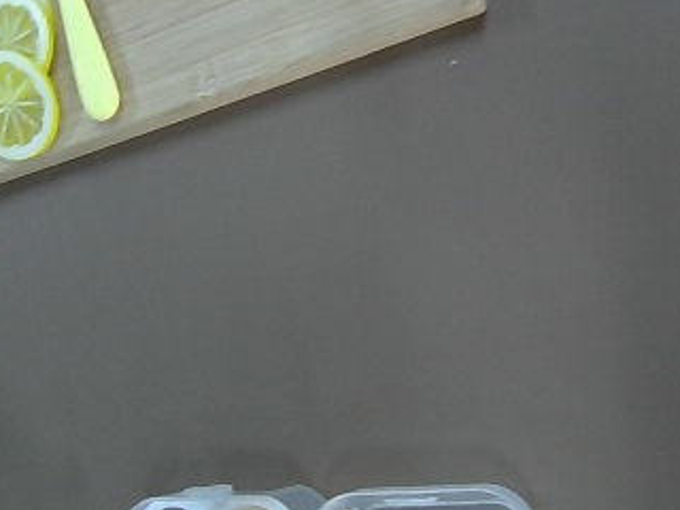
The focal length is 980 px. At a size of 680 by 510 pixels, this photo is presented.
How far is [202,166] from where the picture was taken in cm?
51.0

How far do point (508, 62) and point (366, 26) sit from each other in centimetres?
6.6

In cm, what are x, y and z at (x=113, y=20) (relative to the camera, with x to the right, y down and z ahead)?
(-11.4, -11.9, 51.7)

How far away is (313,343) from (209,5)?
0.561 ft

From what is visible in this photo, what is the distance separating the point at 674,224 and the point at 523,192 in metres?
0.07

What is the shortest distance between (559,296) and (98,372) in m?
0.26

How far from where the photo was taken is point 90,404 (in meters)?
0.55

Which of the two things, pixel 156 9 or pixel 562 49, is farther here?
pixel 156 9

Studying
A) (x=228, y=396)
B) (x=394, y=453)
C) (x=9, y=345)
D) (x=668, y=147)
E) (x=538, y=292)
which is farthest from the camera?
(x=9, y=345)

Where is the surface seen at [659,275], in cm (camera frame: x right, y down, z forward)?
(13.1, 0.8, 39.1)

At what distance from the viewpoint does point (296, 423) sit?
480 mm

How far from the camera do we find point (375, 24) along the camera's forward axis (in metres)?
0.44

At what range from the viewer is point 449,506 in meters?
0.43

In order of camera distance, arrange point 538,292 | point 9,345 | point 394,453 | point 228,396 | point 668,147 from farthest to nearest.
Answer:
point 9,345 > point 228,396 > point 394,453 > point 538,292 > point 668,147

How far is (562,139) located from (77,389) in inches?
11.78

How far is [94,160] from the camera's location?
1.793 ft

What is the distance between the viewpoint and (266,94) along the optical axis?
492mm

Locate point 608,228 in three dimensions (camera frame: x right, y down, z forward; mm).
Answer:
(112, -11, 403)

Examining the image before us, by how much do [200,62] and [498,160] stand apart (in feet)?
0.52

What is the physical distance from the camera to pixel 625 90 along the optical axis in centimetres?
39.9

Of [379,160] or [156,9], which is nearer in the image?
[379,160]

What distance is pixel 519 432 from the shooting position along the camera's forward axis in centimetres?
42.1

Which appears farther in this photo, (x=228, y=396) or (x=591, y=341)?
(x=228, y=396)
